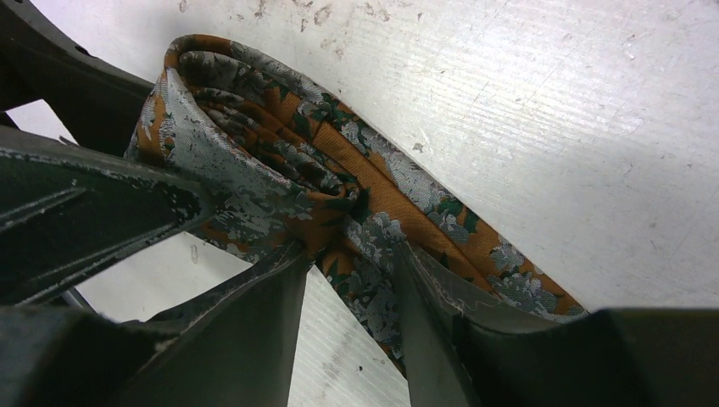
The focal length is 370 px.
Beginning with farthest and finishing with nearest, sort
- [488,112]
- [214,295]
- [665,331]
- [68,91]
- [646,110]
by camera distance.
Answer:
[68,91] → [488,112] → [646,110] → [214,295] → [665,331]

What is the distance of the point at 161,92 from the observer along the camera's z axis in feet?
0.379

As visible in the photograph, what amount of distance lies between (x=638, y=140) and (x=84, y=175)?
0.166 m

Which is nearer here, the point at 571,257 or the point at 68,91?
the point at 571,257

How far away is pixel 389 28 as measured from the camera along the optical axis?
0.151 m

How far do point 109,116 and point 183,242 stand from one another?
85mm

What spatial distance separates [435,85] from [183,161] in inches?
3.77

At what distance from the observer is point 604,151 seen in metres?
0.119

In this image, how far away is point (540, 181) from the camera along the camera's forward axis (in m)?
0.128

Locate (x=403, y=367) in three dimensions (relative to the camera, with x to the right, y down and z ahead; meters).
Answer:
(0.020, 0.070, 0.157)

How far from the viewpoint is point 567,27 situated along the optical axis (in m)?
0.121

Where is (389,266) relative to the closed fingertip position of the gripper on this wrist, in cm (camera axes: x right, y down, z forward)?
(1.6, 0.8, 0.2)

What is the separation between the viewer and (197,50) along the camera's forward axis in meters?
0.142

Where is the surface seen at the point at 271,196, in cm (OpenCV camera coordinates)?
(-2.8, -0.2, 12.0)

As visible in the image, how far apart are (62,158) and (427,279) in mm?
105

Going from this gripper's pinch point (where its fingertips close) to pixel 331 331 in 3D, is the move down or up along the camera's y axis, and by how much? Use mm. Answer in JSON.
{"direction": "down", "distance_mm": 44}

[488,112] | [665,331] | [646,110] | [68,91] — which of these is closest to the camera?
[665,331]

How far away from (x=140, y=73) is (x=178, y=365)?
9.58 inches

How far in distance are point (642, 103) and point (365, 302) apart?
0.400 ft

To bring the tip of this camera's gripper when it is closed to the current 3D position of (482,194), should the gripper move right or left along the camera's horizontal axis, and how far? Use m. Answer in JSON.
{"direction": "right", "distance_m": 0.050}

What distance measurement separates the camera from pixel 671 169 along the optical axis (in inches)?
4.36

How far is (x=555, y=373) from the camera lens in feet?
0.129

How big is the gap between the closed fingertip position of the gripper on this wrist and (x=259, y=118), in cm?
6.4

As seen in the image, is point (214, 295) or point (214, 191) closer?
point (214, 295)

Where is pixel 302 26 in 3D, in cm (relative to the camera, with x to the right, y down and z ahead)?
(-2.6, -8.3, 17.2)

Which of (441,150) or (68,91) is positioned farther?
(68,91)

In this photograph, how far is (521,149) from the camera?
0.131m
